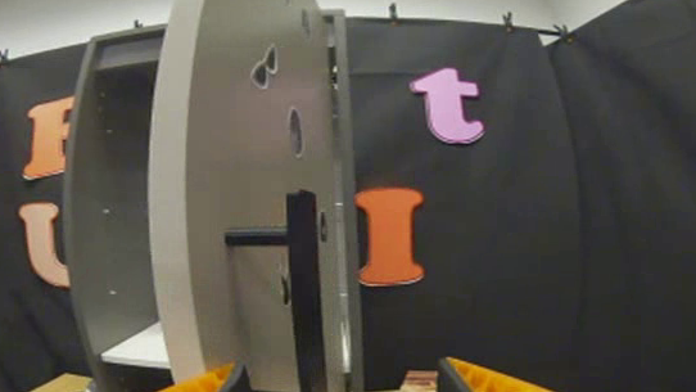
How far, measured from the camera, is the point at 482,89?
1104 millimetres

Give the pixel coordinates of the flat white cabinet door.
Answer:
(230, 253)

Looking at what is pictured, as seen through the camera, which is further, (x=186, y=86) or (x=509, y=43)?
(x=509, y=43)

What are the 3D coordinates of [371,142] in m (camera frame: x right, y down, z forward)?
(0.061, -0.156, 1.033)

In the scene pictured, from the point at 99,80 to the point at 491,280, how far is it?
3.143ft

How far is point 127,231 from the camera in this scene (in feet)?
0.913

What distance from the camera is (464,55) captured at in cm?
114.5

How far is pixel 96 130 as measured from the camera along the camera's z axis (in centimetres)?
24.3

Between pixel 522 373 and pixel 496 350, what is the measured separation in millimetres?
116

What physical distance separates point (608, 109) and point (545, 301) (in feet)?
2.030

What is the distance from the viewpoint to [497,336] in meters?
0.935

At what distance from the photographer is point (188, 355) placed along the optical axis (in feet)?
0.369

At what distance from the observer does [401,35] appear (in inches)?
46.21

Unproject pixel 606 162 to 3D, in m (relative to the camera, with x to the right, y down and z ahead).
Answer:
(0.701, -0.109, 0.948)

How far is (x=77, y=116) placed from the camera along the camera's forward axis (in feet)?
0.717

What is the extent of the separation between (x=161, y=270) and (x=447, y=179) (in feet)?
3.147

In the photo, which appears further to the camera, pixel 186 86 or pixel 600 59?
pixel 600 59
